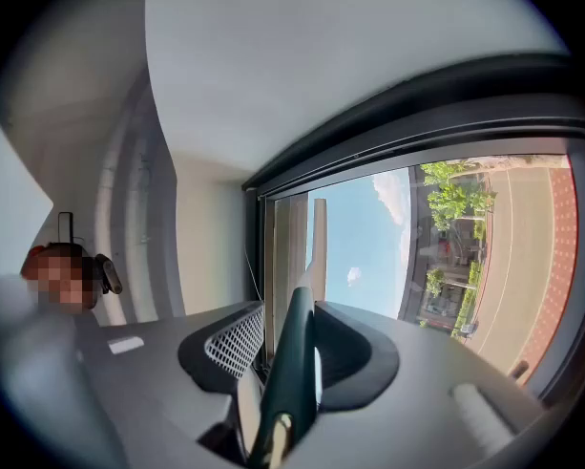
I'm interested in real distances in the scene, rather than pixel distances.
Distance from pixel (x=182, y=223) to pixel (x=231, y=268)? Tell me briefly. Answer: Straight line: 25.1 centimetres.
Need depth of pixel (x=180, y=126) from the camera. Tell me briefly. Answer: 17.8 centimetres or so.
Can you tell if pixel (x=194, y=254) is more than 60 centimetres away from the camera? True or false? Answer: false
